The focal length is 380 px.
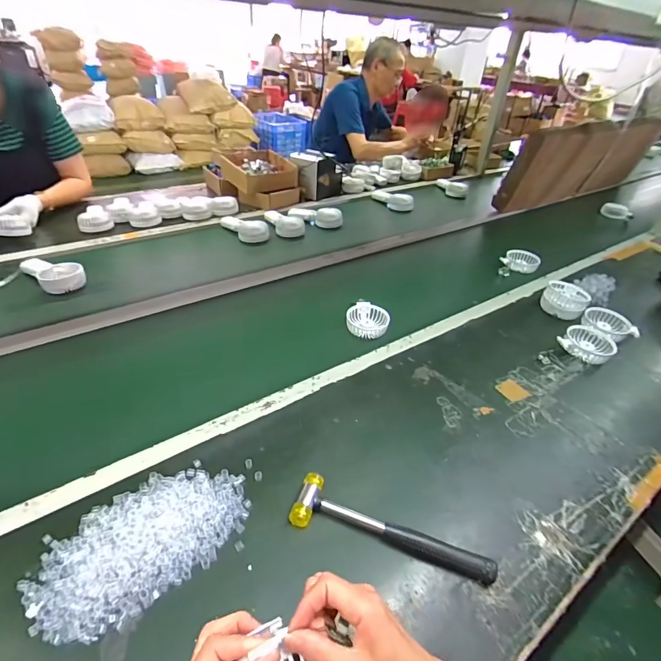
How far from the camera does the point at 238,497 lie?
0.475 m

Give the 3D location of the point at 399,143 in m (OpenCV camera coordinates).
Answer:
(0.304, -0.828, 1.689)

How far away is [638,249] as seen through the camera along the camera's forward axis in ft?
4.220

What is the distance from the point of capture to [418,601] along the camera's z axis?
41.4 centimetres

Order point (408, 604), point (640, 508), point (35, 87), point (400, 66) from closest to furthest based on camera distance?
point (408, 604) → point (640, 508) → point (35, 87) → point (400, 66)

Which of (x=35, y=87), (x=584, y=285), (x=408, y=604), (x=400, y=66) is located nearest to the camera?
(x=408, y=604)

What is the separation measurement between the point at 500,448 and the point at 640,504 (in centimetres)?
19.2

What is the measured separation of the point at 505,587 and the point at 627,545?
100.8 cm

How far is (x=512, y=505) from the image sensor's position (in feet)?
1.664

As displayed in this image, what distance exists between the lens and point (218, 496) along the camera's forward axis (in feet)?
1.541

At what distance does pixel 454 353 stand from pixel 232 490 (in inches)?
18.25

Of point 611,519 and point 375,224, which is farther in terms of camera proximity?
point 375,224

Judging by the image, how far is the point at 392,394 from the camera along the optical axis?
0.639 metres

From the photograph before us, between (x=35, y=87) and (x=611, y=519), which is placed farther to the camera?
(x=35, y=87)

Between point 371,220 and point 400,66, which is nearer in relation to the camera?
point 371,220

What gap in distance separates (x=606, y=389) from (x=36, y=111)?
1.618m

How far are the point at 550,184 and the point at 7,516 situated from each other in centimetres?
171.7

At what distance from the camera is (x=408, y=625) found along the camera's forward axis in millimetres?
399

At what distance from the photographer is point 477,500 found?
508 millimetres

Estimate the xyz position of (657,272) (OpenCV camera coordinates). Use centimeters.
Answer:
(102.4, -18.1, 119.7)

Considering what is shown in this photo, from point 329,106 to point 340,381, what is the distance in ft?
5.128

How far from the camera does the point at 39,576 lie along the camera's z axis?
1.293 ft

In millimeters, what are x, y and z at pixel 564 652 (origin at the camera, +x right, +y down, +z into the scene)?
(598, 824, 976)
